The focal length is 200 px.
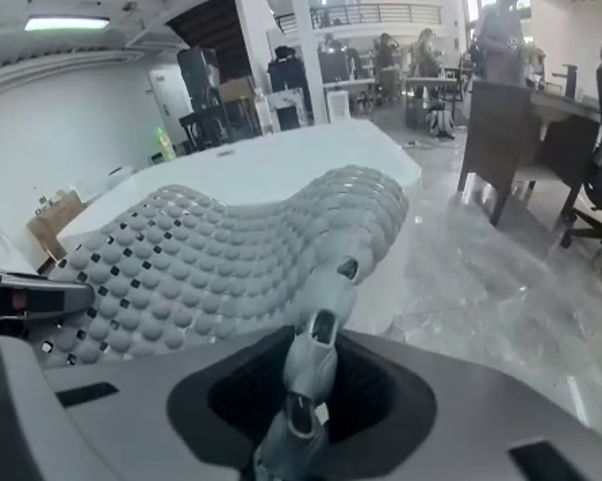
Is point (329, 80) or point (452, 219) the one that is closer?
point (452, 219)

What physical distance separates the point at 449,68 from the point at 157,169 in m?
5.915

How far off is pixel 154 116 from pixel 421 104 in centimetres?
534.3

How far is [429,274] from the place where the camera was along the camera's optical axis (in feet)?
2.626

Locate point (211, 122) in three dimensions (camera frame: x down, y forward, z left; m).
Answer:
(-1.916, 2.897, 1.480)

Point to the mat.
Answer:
(221, 258)

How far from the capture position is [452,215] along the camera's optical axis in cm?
105.1

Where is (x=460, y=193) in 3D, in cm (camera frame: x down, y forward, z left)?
(-32.0, 119.5, -113.3)

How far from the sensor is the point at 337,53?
7.794 ft

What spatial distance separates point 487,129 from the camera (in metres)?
0.800

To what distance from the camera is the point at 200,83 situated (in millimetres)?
2714

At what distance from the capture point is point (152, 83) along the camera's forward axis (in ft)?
10.804

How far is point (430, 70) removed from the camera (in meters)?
2.898

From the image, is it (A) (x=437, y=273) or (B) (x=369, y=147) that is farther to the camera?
(A) (x=437, y=273)

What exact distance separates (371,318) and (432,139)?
8.774 feet

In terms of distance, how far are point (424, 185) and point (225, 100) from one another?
10.305 feet

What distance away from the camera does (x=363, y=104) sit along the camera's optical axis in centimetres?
321.4

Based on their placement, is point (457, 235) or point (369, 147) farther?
point (457, 235)
